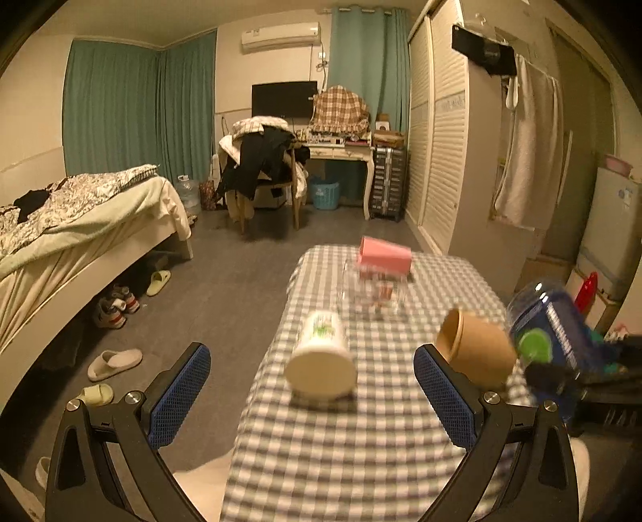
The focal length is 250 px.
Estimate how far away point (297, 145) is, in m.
1.725
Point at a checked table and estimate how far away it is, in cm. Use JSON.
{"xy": [361, 461], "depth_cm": 17.5}
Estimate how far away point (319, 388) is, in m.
0.231
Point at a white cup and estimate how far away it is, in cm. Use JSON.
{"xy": [321, 355], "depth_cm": 21.5}
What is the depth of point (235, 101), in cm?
232.4
